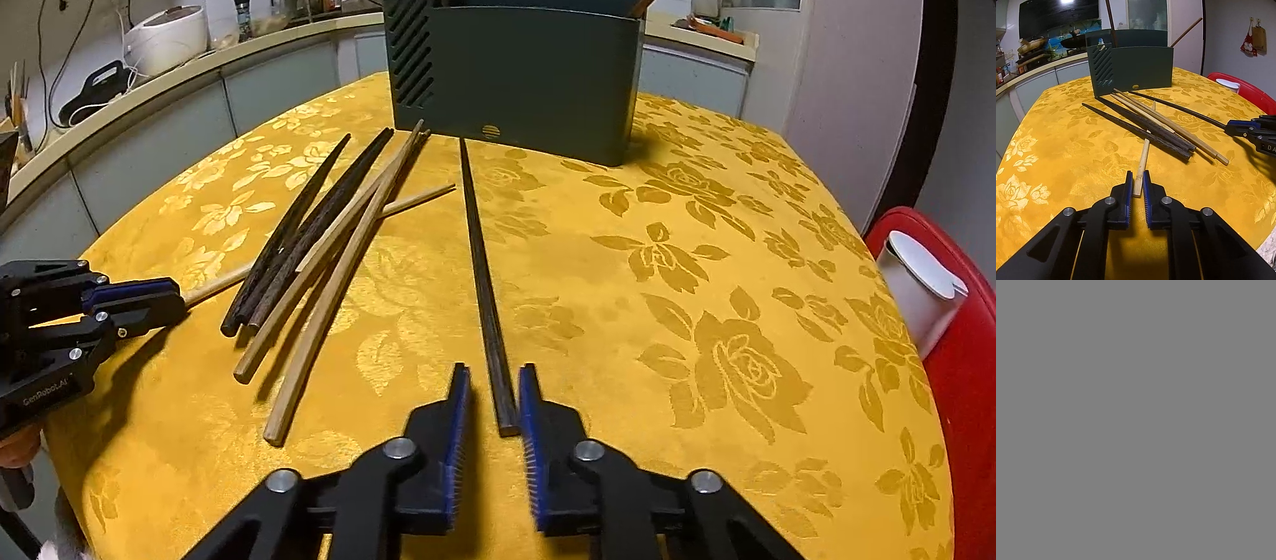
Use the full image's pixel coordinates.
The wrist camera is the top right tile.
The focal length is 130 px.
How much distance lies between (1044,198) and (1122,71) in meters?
0.288

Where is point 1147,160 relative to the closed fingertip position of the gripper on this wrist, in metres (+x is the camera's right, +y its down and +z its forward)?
(0.013, -0.014, 0.017)

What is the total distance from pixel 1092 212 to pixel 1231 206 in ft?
0.414

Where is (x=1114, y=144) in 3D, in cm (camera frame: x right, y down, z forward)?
(-2.8, 0.6, 17.0)

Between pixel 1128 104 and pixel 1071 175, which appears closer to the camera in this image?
pixel 1071 175

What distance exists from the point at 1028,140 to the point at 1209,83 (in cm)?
54.1

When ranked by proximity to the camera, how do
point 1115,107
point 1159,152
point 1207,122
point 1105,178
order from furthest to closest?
point 1115,107, point 1207,122, point 1159,152, point 1105,178

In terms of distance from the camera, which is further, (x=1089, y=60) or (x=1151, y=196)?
(x=1089, y=60)

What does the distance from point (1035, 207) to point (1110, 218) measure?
0.102 m

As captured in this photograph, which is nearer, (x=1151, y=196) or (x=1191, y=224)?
(x=1191, y=224)

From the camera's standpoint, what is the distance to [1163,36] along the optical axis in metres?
0.271

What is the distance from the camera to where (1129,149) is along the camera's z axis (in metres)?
0.162

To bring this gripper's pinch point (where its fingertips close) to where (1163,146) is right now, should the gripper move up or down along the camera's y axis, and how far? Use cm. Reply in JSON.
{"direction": "up", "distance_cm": 3.0}

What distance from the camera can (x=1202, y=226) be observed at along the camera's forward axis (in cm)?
5.6

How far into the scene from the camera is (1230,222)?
82 millimetres

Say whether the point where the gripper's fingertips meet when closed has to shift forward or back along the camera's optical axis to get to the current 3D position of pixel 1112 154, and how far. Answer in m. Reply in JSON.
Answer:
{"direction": "forward", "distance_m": 0.027}

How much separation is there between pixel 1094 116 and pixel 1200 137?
180 mm

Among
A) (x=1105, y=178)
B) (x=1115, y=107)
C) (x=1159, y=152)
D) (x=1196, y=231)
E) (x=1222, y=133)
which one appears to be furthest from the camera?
(x=1115, y=107)

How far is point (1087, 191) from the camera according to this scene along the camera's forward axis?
0.119 metres

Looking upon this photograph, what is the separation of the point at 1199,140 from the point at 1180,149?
34mm

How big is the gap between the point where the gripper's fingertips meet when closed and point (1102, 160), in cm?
4.6

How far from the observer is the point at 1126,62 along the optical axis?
10.49 inches

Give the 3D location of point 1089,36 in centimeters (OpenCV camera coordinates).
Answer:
(-10.0, -22.0, 20.7)

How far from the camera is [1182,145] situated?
0.145m

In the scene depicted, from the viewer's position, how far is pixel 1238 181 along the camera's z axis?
0.376 feet

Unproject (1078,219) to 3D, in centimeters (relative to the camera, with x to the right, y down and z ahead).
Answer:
(-3.5, 4.8, 6.5)

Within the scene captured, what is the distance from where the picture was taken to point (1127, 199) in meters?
0.083
